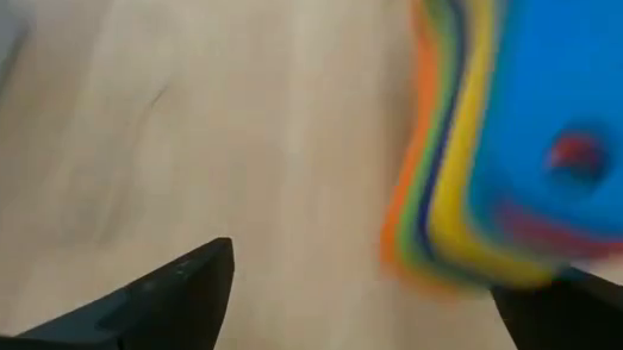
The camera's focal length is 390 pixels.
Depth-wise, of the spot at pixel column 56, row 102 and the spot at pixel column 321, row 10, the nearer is the spot at pixel column 56, row 102.
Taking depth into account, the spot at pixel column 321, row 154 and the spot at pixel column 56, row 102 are 11.8 centimetres apart.
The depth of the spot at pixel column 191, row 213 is 15.6 centimetres.
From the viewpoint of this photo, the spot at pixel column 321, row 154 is 17.2 centimetres away.
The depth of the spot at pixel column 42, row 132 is 16.7 centimetres.
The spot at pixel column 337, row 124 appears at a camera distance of 17.9 centimetres.
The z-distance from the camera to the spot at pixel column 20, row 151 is 16.2 centimetres.
